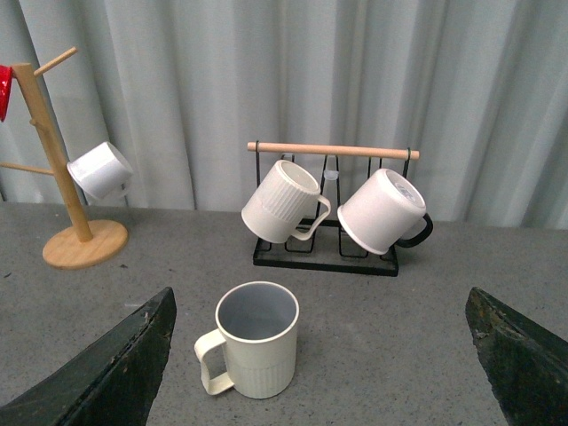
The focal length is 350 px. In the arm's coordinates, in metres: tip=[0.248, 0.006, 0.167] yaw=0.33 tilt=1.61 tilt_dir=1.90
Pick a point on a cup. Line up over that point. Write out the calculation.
Cup: pixel (257, 312)
Where the gripper would land: below the picture
Offset right in the picture ≈ -0.044 m
Offset up in the picture ≈ 0.232 m
Picture right, in the arm's axes = (cos(yaw), sin(yaw)) = (cos(0.33), sin(0.33)) = (0.946, 0.324)
Picture up, in the arm's axes = (-sin(yaw), cos(yaw)) = (-0.324, 0.946)
Move = offset right × picture right + offset up × picture up = -0.044 × (0.946, 0.324) + 0.232 × (-0.324, 0.946) = (-0.117, 0.205) m
Goal = tip + move = (0.248, 0.006) + (-0.117, 0.205) = (0.131, 0.211) m
Length of the move = √((-0.117)² + 0.205²) = 0.236 m
Lined up already (within 0.02 m)? 0.236 ≥ 0.02, so no
